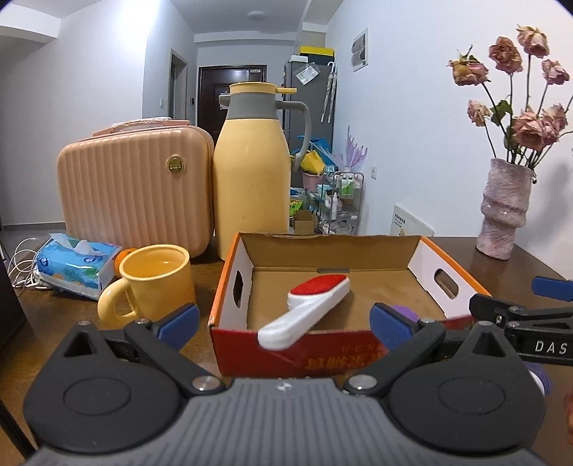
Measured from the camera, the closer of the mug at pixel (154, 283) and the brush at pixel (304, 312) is the brush.
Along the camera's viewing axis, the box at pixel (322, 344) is 23.0 cm out.
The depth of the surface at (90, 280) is 31.8 cm.
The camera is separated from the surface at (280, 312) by 35.5 cm.
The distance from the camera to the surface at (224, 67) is 382.6 cm.
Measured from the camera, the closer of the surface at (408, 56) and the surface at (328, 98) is the surface at (408, 56).
